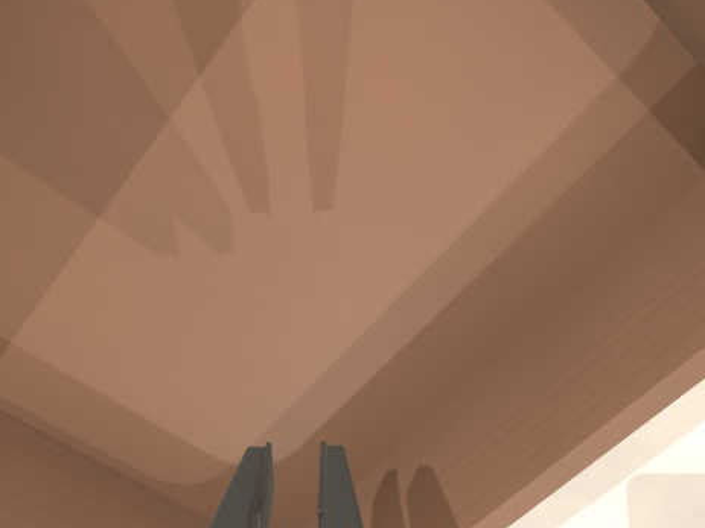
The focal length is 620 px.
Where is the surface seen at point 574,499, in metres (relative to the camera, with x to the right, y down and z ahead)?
(0.074, 0.079, 0.203)

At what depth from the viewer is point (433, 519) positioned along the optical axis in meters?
0.15

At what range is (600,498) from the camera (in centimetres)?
20.3

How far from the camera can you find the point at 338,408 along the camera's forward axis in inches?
7.07

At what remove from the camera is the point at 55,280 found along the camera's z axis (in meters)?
0.16

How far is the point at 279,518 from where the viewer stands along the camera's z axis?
0.650 ft

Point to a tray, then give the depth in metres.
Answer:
[250,225], 0.154 metres

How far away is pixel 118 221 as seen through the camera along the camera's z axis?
0.500ft

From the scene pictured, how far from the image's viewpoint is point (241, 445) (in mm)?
184

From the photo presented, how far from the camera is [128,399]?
0.18 metres

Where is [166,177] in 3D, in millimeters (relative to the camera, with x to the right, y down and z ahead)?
(-44, -21, 148)
